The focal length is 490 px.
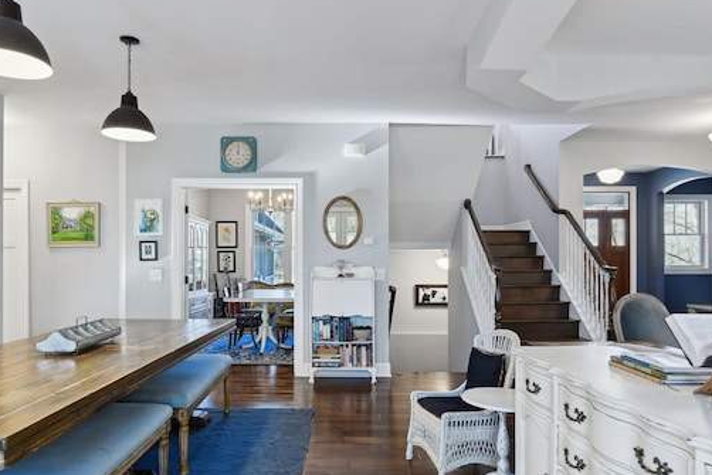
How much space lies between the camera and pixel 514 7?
8.01 feet

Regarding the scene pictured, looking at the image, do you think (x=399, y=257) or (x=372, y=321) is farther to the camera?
(x=399, y=257)

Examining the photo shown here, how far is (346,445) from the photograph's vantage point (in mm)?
3214

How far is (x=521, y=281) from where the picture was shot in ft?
19.4

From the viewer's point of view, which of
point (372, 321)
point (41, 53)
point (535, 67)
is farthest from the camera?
point (372, 321)

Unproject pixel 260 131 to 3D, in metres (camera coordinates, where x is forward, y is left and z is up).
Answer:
(5.18, 1.01, 1.11)

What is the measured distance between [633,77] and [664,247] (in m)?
4.82

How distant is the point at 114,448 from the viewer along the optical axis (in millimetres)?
1829

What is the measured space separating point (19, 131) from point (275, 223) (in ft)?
17.9

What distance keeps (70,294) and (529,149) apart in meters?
5.79

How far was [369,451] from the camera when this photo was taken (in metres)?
3.12

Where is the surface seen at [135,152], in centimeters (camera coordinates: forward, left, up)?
(515, 234, 90)

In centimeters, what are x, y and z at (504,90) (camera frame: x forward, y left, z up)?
(351, -102, 101)

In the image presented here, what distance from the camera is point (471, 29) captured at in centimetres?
307

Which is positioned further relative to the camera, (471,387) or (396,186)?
(396,186)

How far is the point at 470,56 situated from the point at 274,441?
2.84 m

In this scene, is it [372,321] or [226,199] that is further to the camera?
[226,199]

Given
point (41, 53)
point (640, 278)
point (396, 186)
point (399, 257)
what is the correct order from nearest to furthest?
1. point (41, 53)
2. point (396, 186)
3. point (640, 278)
4. point (399, 257)

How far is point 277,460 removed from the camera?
2.93 meters

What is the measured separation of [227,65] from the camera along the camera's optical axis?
3.60 meters

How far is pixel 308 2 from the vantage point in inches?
108

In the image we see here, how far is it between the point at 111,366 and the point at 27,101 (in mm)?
3468

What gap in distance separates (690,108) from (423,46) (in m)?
2.80
